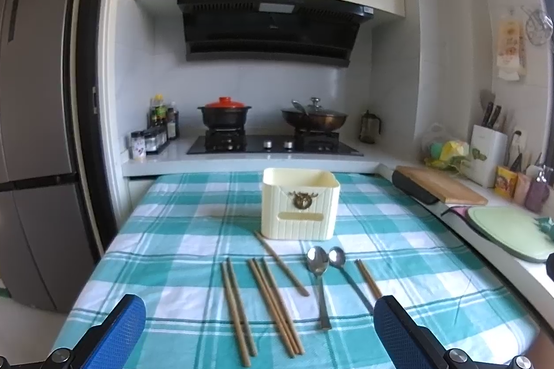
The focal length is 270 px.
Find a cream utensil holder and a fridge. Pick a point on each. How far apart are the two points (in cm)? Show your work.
Cream utensil holder: at (298, 199), depth ~ 54.6 cm
Fridge: at (35, 227), depth ~ 94.5 cm
Gap across the image ~ 112.2 cm
Depth gap = 94.5 - 54.6 = 39.9 cm
Total distance = sqrt(gap across the image**2 + depth gap**2) = sqrt(112.2**2 + 39.9**2) = 119.1 cm
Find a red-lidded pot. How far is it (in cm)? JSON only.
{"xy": [222, 114], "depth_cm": 113.0}
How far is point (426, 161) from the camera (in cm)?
105.8
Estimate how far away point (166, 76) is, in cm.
130.1
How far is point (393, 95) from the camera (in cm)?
119.0
